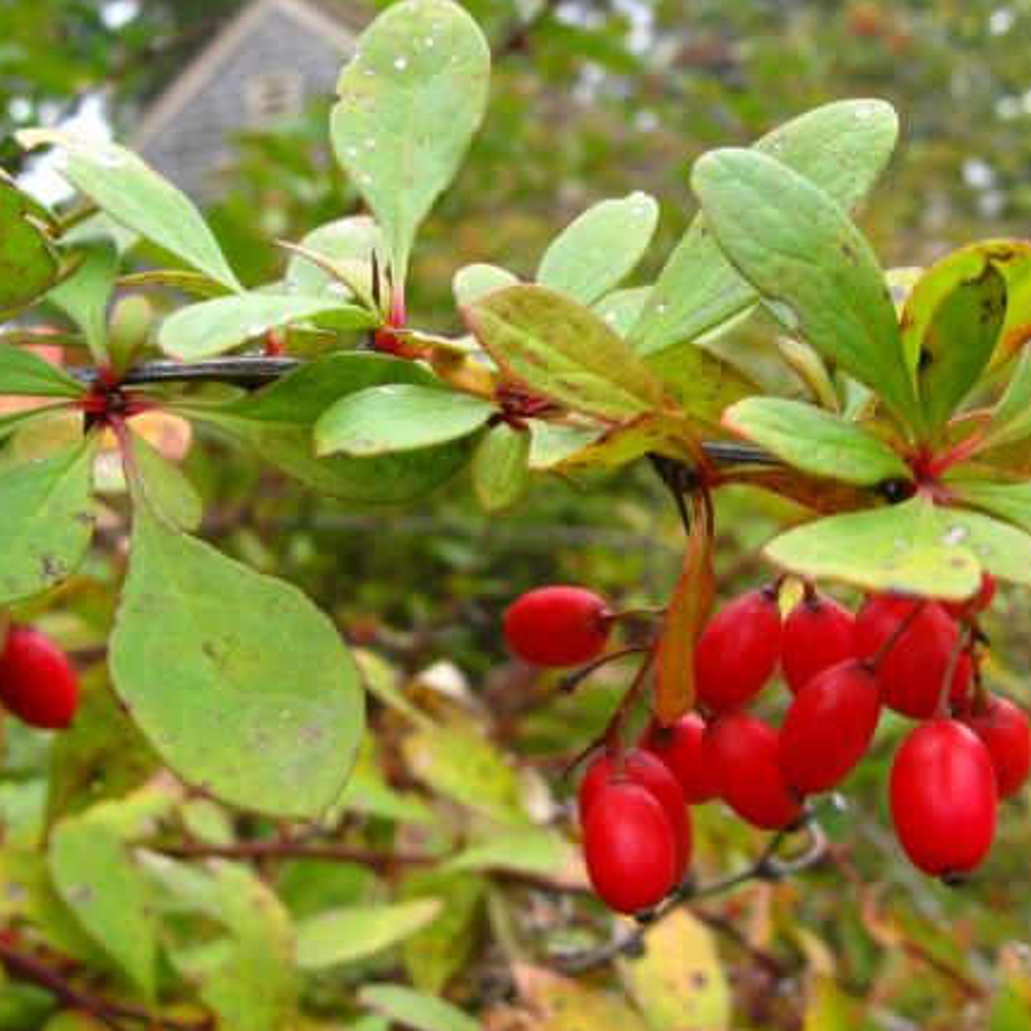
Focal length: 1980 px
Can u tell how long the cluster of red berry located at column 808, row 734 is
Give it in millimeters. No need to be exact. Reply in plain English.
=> About 34mm.
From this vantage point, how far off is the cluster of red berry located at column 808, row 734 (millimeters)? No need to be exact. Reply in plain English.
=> It's about 130mm away.
